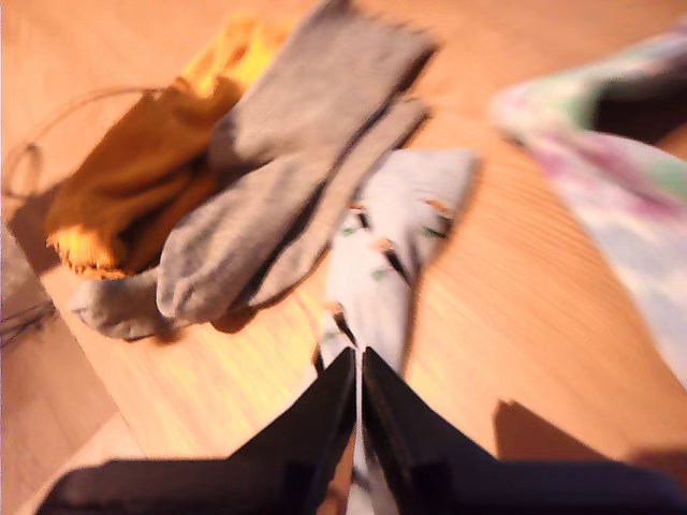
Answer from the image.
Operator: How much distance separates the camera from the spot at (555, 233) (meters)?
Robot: 0.252
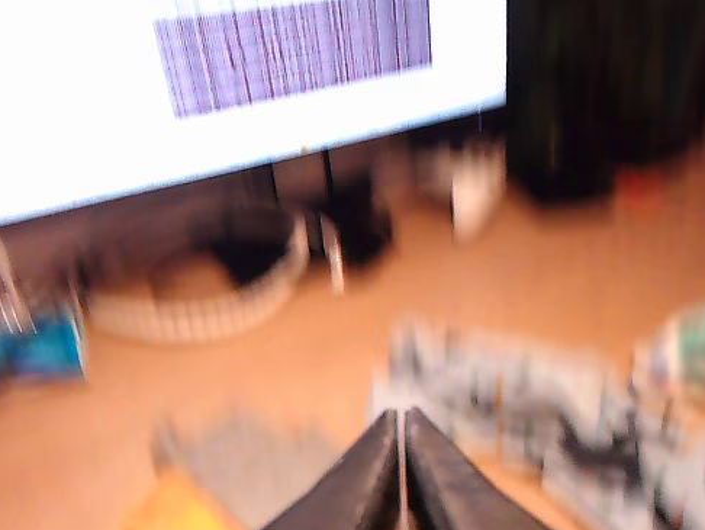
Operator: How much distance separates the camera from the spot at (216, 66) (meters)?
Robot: 0.560
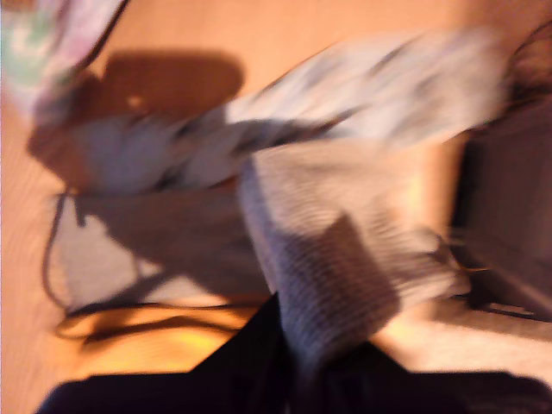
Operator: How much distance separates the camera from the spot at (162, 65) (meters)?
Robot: 0.287
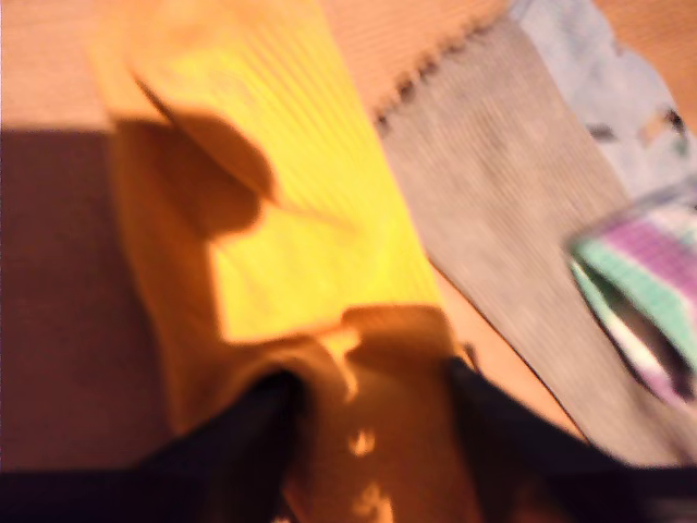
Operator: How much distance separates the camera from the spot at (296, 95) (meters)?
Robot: 0.127
